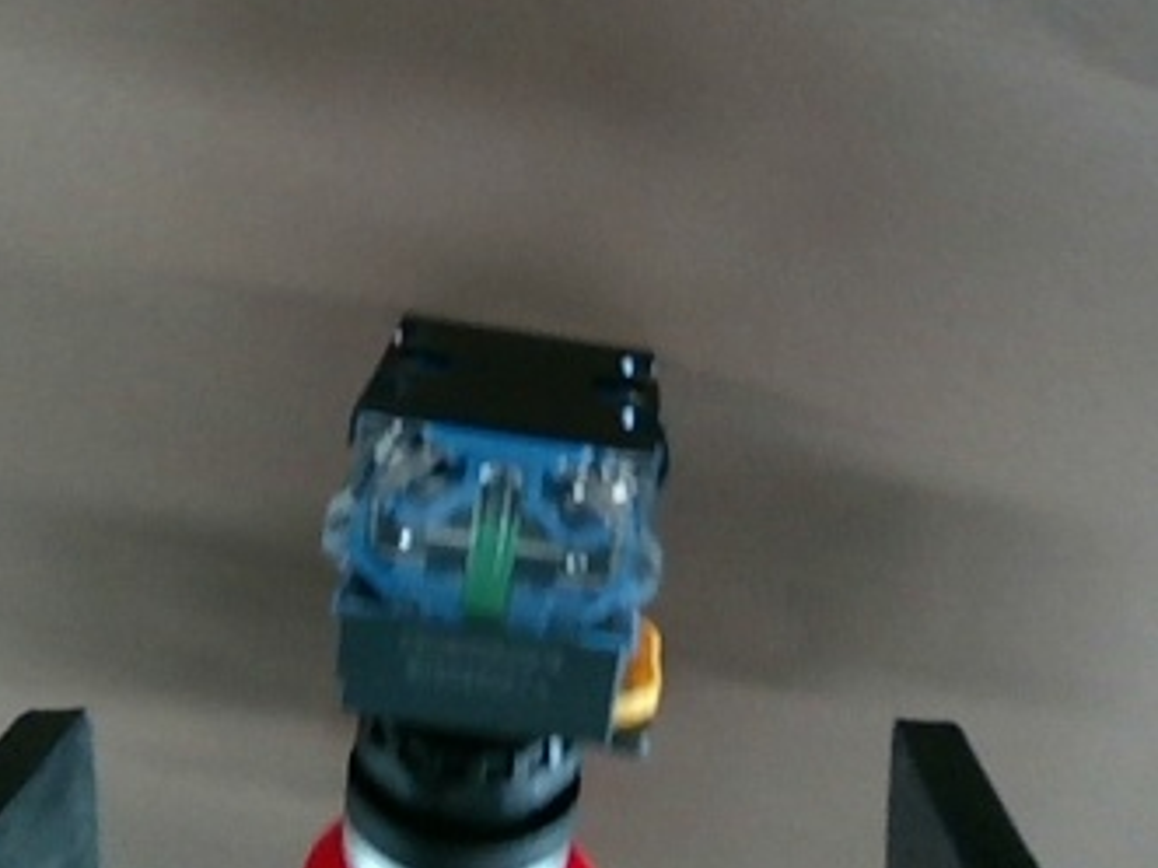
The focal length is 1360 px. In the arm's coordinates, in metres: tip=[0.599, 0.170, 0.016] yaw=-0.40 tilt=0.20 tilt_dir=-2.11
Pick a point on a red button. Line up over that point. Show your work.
Red button: pixel (484, 638)
Going straight down, the gripper lands at: (504, 750)
Offset right in the image ≈ 0.000 m
Offset up in the image ≈ 0.022 m
Image right, in the arm's axes = (cos(yaw), sin(yaw)) = (cos(-0.40), sin(-0.40)) = (0.921, -0.389)
Image up, in the arm's axes = (-sin(yaw), cos(yaw)) = (0.389, 0.921)
Move = offset right * image right + offset up * image up = 0.000 * (0.921, -0.389) + 0.022 * (0.389, 0.921) = (0.009, 0.020) m
Goal = tip + move = (0.599, 0.170) + (0.009, 0.020) = (0.608, 0.190) m
Length of the move = sqrt(0.009^2 + 0.020^2) = 0.022 m
Lined up to begin with (within 0.02 m)? 0.022 >= 0.02, so no
